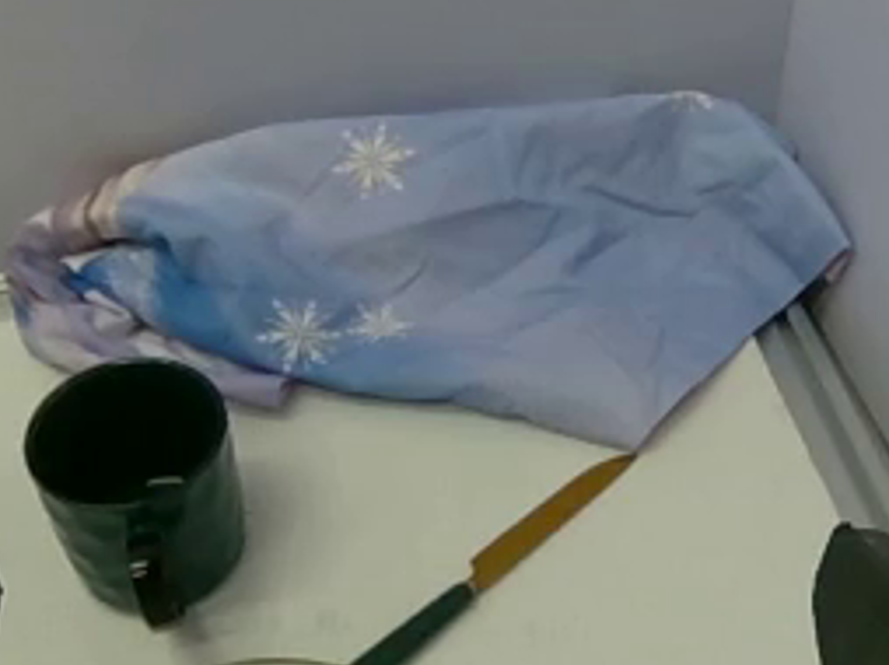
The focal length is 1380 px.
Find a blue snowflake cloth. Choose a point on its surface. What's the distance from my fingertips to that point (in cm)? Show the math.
Where the fingertips would meet: pixel (394, 552), depth ≈ 14.9 cm
Blue snowflake cloth: pixel (551, 267), depth ≈ 75.7 cm
Forward = object depth − fingertip depth = 75.7 − 14.9 = 60.8 cm
Right of the fingertips ≈ 8.6 cm
Down from the fingertips ≈ -7.1 cm
Distance = √(forward² + right² + down²) = √(60.8² + 8.6² + (-7.1)²) = 61.8 cm
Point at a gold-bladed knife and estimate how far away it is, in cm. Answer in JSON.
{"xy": [540, 523], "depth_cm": 65.1}
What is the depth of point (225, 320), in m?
0.727
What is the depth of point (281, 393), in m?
0.708
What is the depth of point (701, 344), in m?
0.723
